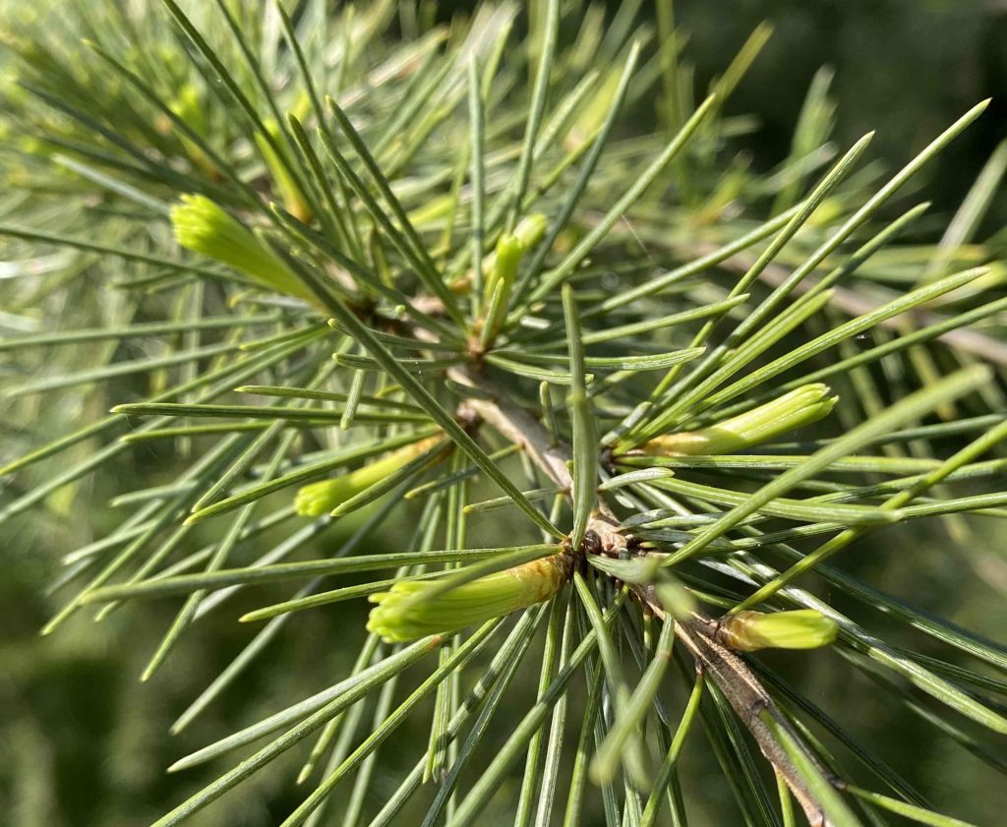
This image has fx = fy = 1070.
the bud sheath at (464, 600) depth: 7 cm
